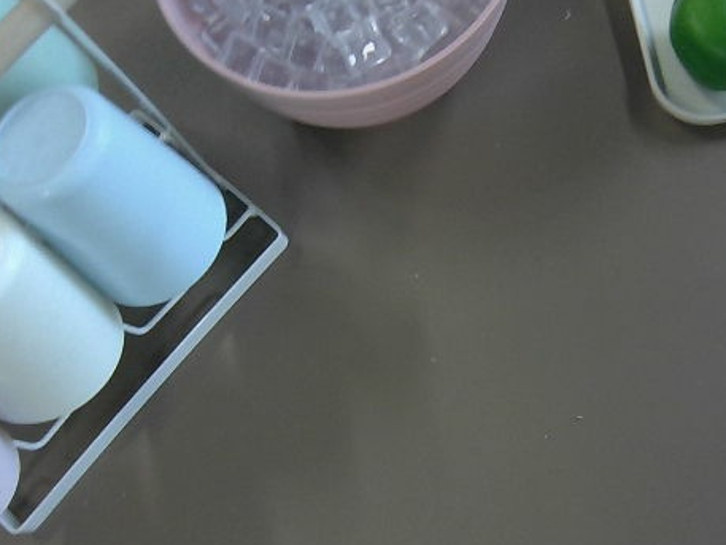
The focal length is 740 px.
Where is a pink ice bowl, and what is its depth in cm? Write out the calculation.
Location: (334, 42)
Edge pixels: (188, 49), (482, 49)
Size in the image = 482 − 188 = 294 px
Actual size ≈ 15.5 cm
Distance from the camera = focal length × actual size / size in the image = 740 × 15.5 / 294 = 39.0 cm
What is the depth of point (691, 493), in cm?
41.0
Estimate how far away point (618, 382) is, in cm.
42.6
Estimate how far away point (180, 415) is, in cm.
44.0
